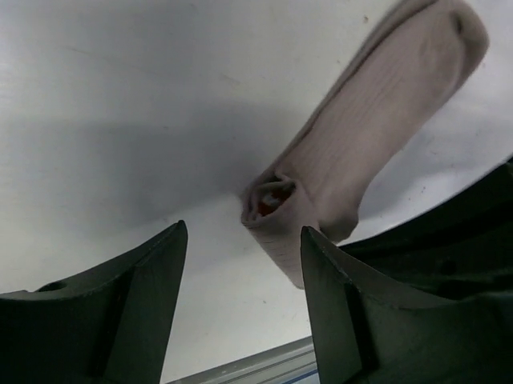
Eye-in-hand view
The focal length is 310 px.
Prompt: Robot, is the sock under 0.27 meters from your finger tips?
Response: yep

